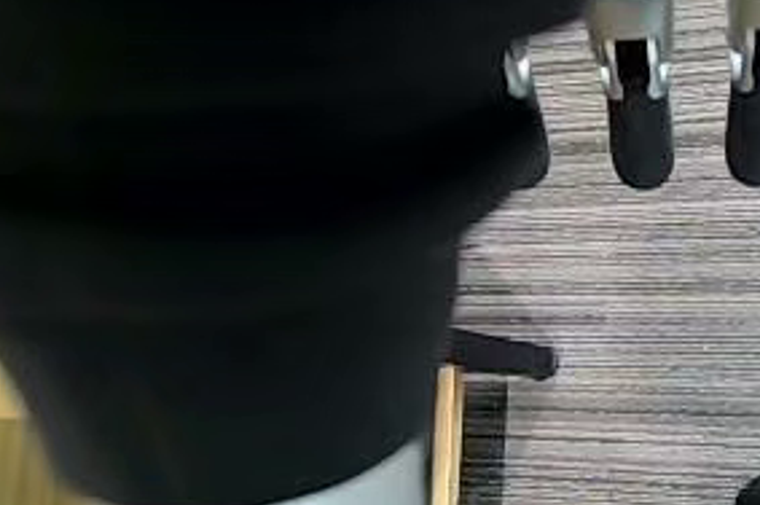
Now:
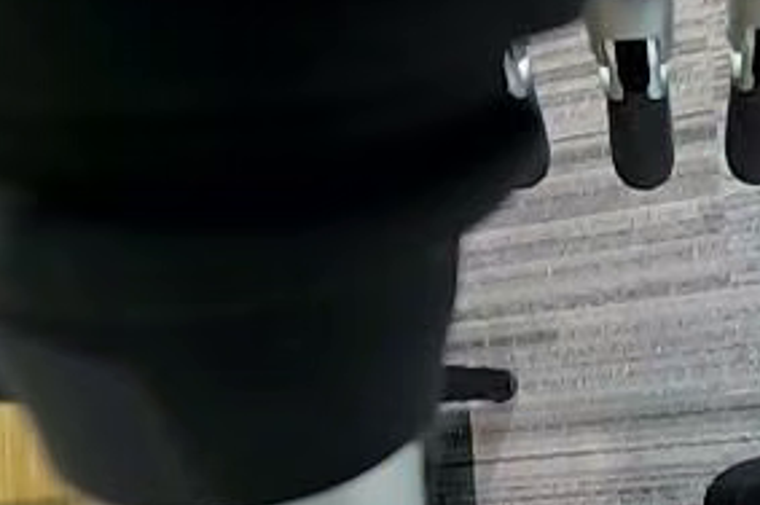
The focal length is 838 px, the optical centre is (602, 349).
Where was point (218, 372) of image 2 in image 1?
on the gripper
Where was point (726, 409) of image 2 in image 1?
out of view
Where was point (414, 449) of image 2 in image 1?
on the gripper
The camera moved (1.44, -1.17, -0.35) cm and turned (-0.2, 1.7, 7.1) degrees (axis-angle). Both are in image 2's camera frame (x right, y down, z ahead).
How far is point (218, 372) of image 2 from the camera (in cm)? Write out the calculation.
In image 1: it moves with the camera, so can't triangulate
Depth ≈ 5.0 cm
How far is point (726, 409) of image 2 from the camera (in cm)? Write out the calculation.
In image 1: out of view, so can't triangulate
Depth ≈ 59.6 cm
